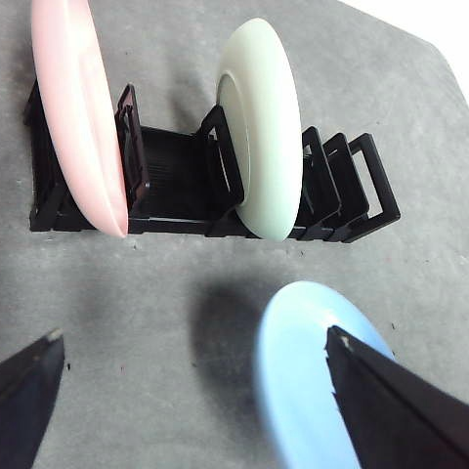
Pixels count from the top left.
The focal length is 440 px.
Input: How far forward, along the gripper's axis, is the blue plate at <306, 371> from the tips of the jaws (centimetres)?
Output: Approx. 20.0 centimetres
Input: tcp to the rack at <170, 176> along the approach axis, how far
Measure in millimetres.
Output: Approx. 351 millimetres
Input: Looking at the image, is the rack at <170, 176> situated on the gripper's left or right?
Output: Left
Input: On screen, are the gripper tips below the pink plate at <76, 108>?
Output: Yes
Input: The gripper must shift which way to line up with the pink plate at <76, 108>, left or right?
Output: Left
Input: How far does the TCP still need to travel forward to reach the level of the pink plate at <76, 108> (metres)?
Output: Approx. 0.152 metres
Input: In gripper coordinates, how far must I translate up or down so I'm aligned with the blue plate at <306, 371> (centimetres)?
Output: Down 16.4 centimetres
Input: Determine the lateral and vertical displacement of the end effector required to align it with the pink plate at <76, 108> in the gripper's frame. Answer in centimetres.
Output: Left 6.8 centimetres / up 5.0 centimetres
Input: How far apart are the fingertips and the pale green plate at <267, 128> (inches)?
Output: Approx. 9.4 inches
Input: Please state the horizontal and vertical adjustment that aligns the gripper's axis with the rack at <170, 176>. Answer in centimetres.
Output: Left 2.8 centimetres / down 3.4 centimetres
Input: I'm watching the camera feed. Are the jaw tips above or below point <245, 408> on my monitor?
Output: Above
